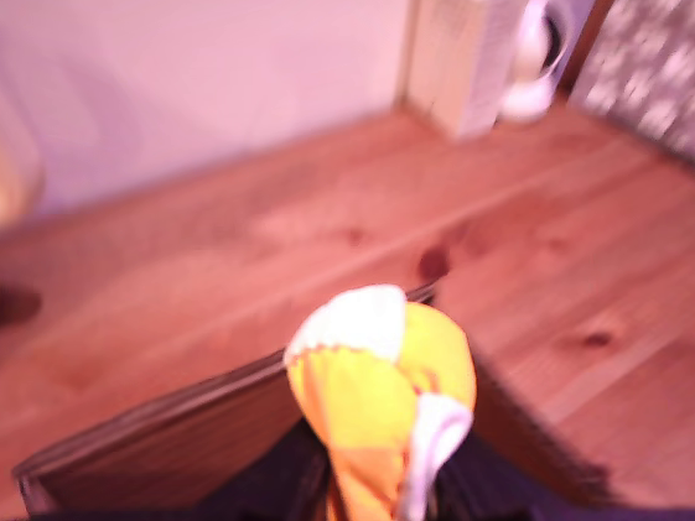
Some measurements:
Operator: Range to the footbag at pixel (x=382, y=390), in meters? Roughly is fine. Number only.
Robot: 0.08
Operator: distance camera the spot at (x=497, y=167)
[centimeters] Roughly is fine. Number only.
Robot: 56
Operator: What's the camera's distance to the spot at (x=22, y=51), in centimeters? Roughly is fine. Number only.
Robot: 38
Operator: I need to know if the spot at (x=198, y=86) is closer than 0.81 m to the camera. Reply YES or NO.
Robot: YES.
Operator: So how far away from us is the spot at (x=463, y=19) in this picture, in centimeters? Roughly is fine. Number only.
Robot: 50
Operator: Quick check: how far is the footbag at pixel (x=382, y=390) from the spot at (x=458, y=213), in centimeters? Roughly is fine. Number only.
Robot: 44
